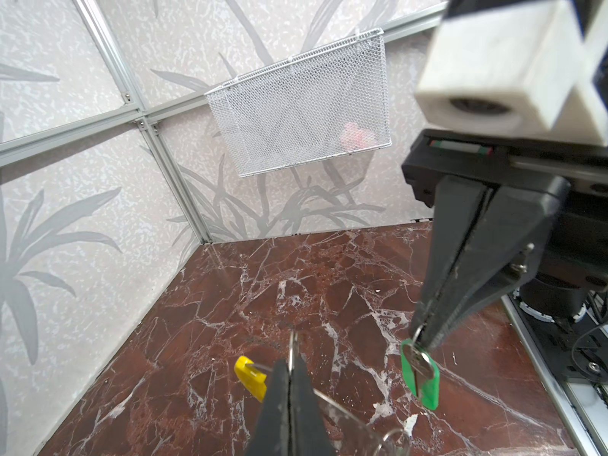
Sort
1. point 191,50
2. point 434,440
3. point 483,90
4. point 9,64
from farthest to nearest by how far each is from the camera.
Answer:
point 191,50 > point 9,64 > point 434,440 > point 483,90

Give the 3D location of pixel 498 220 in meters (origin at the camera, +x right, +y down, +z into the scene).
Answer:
(0.085, -0.003, 0.117)

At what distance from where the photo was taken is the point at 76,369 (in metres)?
0.476

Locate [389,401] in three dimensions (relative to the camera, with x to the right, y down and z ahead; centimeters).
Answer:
(10.9, 20.8, 33.6)

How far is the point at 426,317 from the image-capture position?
129 millimetres

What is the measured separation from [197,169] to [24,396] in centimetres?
56.1

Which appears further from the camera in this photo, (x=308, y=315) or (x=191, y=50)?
(x=191, y=50)

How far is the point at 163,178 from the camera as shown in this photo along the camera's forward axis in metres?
0.727

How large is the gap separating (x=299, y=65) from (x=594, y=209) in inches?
20.42

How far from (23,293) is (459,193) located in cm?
64.3

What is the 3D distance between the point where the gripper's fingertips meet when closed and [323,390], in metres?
0.318

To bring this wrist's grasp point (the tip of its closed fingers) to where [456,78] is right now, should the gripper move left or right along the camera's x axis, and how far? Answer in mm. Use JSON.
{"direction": "right", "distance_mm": 47}

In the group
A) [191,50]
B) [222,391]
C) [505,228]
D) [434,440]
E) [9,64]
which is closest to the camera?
[505,228]

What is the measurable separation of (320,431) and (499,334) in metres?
0.418

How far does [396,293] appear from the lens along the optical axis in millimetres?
467

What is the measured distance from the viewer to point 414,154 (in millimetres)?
153

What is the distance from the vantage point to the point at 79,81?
0.530 metres

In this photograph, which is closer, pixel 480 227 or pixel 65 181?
pixel 480 227

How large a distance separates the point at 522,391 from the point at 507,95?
385 mm

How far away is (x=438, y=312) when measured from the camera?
4.93 inches

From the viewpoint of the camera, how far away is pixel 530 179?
0.380 ft

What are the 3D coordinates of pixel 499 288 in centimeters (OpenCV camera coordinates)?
(10.5, 3.1, 14.4)

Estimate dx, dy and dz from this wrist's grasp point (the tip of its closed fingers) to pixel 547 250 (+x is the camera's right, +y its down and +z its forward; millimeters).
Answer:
(133, -40, 47)

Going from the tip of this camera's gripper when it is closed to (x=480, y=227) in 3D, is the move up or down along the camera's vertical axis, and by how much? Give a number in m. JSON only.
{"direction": "up", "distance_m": 0.051}

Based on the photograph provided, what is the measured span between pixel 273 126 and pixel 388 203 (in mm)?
351

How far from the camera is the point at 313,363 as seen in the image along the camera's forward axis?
0.400 m

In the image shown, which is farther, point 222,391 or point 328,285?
point 328,285
